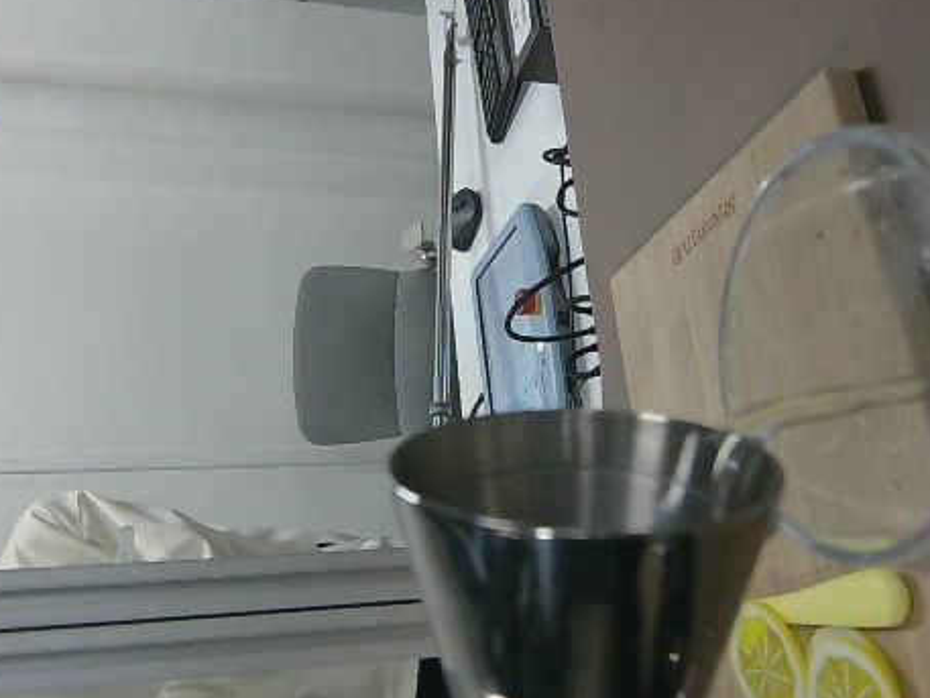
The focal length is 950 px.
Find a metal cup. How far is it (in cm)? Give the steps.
Location: (574, 650)
Edge pixels: (422, 588), (743, 588)
Size in pixels = 743 − 422 = 321 px
True size ≈ 6.5 cm
Distance from the camera = focal length × true size ÷ size in pixels = 950 × 6.5 ÷ 321 = 19.2 cm
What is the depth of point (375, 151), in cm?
280.4
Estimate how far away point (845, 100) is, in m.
0.416
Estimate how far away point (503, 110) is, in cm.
116.5
